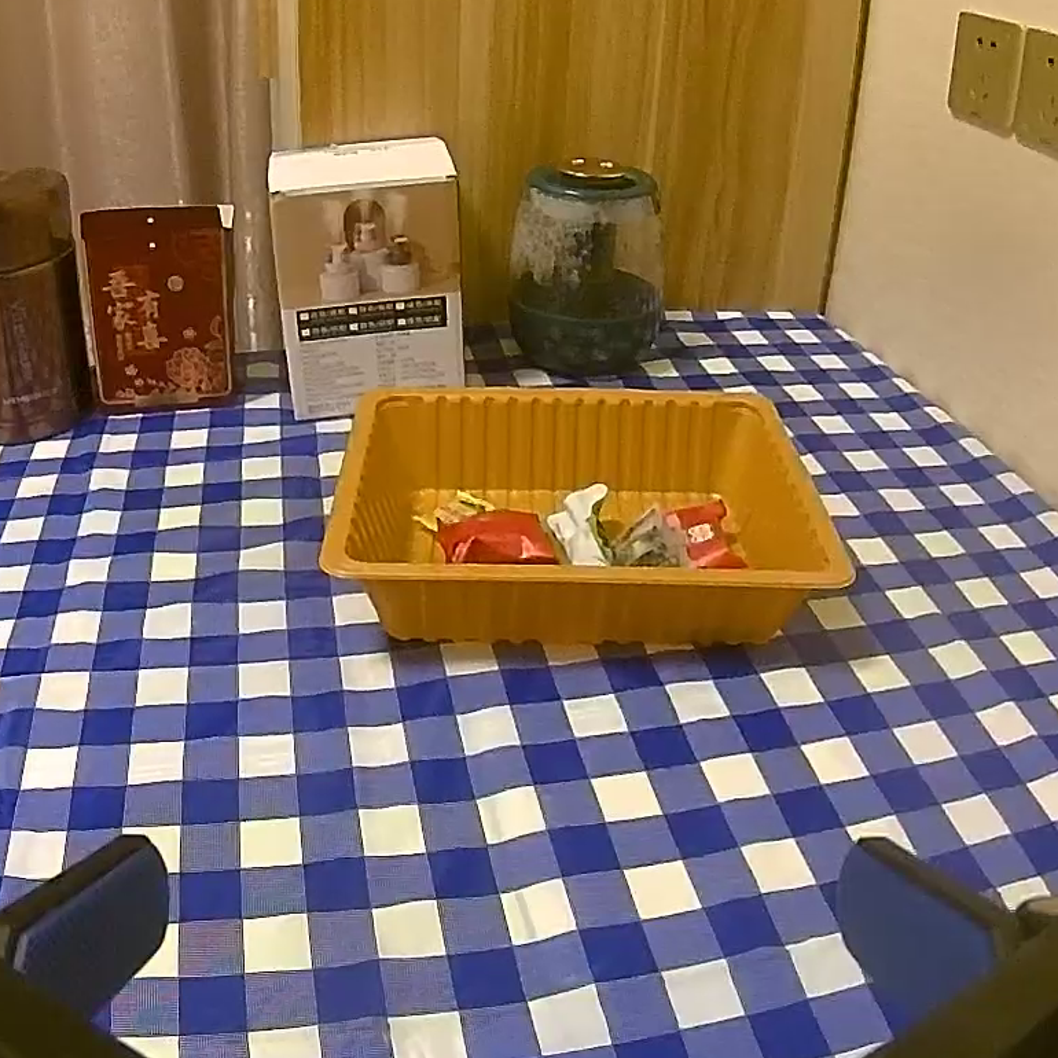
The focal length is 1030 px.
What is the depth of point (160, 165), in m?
1.50
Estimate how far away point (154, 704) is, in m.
0.51
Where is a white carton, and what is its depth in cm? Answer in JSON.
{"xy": [368, 278], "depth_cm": 71.2}
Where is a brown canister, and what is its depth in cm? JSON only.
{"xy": [7, 305], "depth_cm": 66.7}
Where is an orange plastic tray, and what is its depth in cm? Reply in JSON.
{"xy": [396, 608], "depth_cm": 53.7}
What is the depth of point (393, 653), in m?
0.56
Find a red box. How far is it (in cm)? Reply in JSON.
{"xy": [158, 308], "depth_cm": 71.9}
